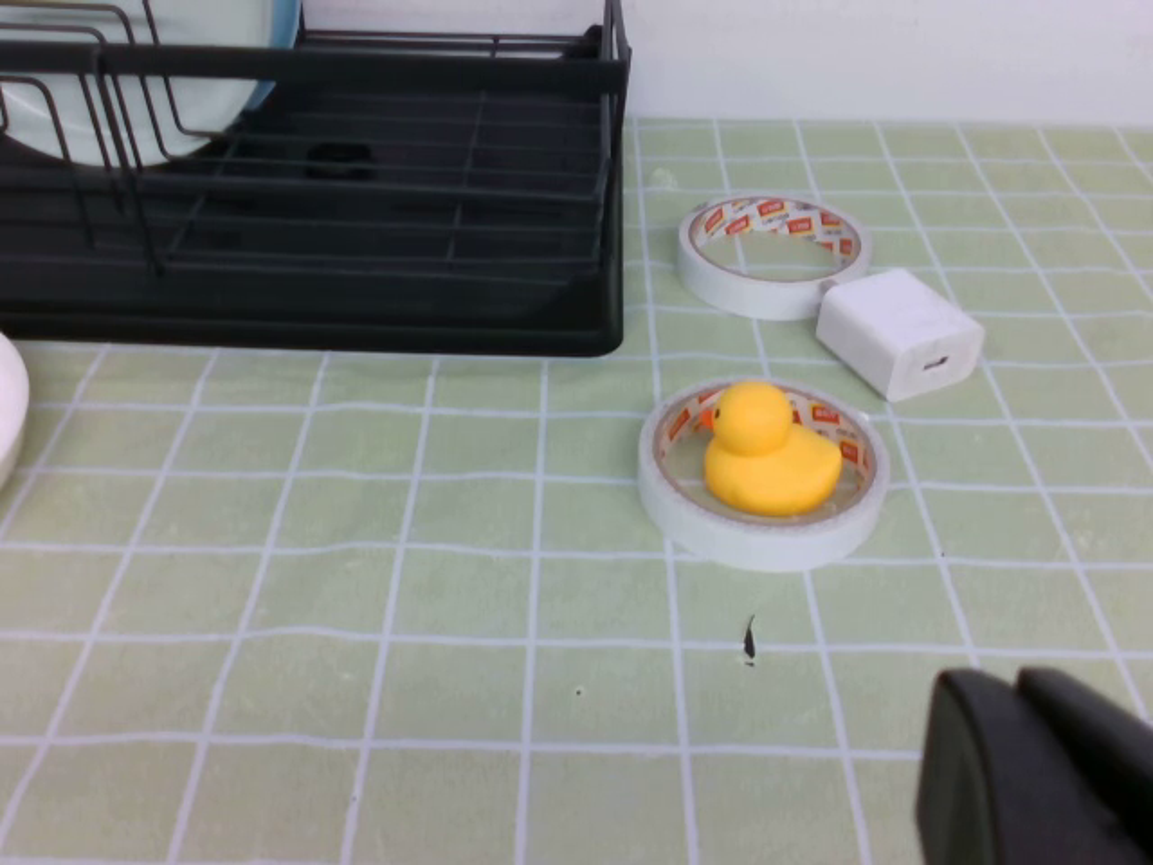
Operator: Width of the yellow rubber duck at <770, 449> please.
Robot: about 52 millimeters
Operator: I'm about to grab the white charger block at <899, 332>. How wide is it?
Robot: about 65 millimeters
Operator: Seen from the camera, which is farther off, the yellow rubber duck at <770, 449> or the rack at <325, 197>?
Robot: the rack
